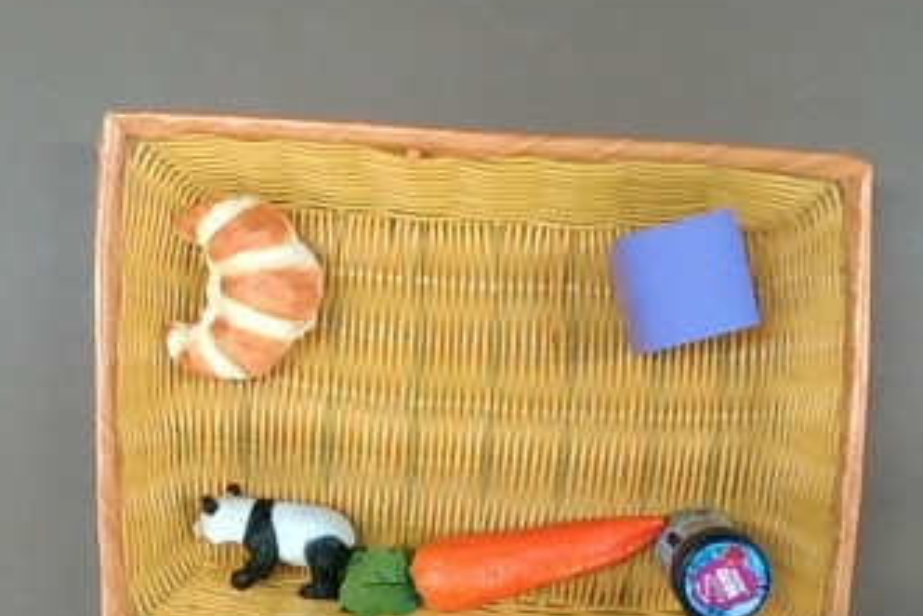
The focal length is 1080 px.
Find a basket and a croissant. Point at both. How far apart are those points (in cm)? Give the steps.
Basket: at (467, 391), depth ≈ 61.6 cm
Croissant: at (266, 280), depth ≈ 56.7 cm
Offset in the image plane ≈ 12.0 cm
Depth offset = 61.6 − 56.7 = 4.9 cm
Straight-line distance = √(offset in the image plane² + depth offset²) = √(12.0² + 4.9²) = 13.0 cm
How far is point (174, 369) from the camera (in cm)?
60.7
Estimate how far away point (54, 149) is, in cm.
61.3
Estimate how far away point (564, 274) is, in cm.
60.8
